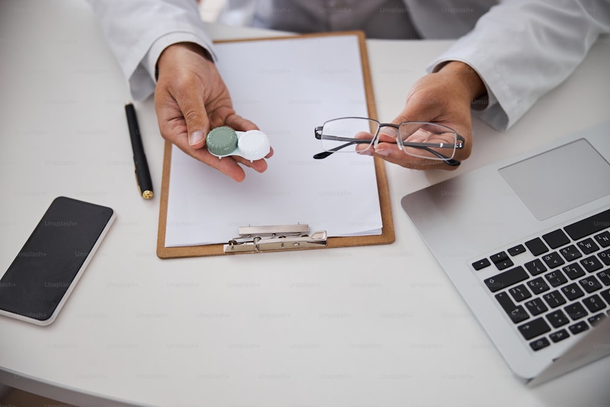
camera to the wooden clipboard seen at (330, 241) distance pls
A rough figure will do. Use a full sentence.

From the viewpoint of this photo, the wooden clipboard seen at (330, 241) is 59 centimetres away.

which of the black pen seen at (138, 154) and the laptop key seen at (505, 279) does the camera see from farther away
Use a full sentence.

In this photo, of the black pen seen at (138, 154) and the laptop key seen at (505, 279), the more distant one is the black pen.

Estimate depth: the eyeglasses. A rough figure will do. Use a full sentence.

In camera coordinates, the eyeglasses has a depth of 60 centimetres.

Let me know the depth of the metal clip on clipboard seen at (275, 239). A rough figure will do. Use a full sentence.

In this image, the depth of the metal clip on clipboard seen at (275, 239) is roughly 58 centimetres.

The spot at pixel (272, 294) is less than 30 centimetres from camera, true? Yes or no?

no

